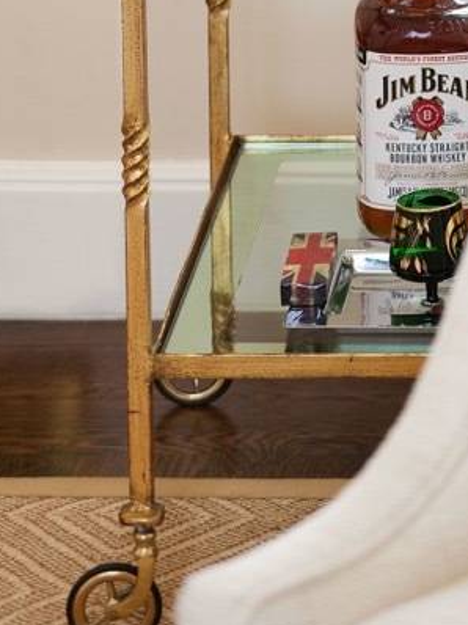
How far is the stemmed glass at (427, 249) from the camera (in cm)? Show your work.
Edge pixels: (432, 188), (420, 326)
Physical span ≈ 11.4 cm
Span in pixels = √((432 − 420)² + (326 − 188)²) = 139 px
Focal length ≈ 5260 px
Depth = focal length × physical span / span in pixels = 5260 × 11.4 / 139 = 431.4 cm
